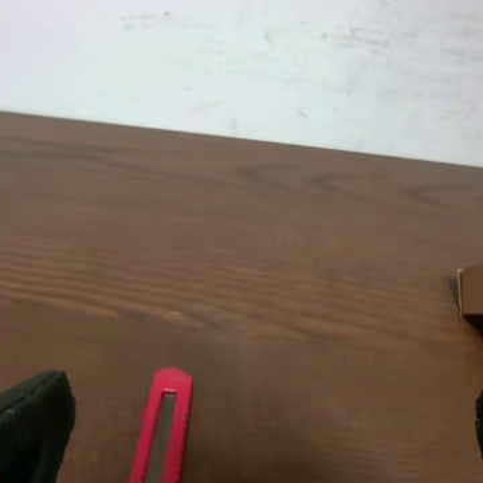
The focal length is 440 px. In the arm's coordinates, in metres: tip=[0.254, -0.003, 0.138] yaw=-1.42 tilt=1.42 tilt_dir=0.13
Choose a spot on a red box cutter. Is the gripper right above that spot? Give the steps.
Red box cutter: at (158, 456)
Spot straight below the gripper: below the image
Error right in the image ~ -0.044 m
Error up in the image ~ 0.064 m
Image right, in the arm's axes = (cos(yaw), sin(yaw)) = (cos(-1.42), sin(-1.42)) = (0.150, -0.989)
Image up, in the arm's axes = (-sin(yaw), cos(yaw)) = (0.989, 0.150)
Move = error right * image right + error up * image up = -0.044 * (0.150, -0.989) + 0.064 * (0.989, 0.150) = (0.057, 0.053) m
Goal = tip + move = (0.254, -0.003) + (0.057, 0.053) = (0.311, 0.050) m
Distance to move = sqrt(0.057**2 + 0.053**2) = 0.078 m
Lined up (within 0.02 m)? 0.078 >= 0.02, so no
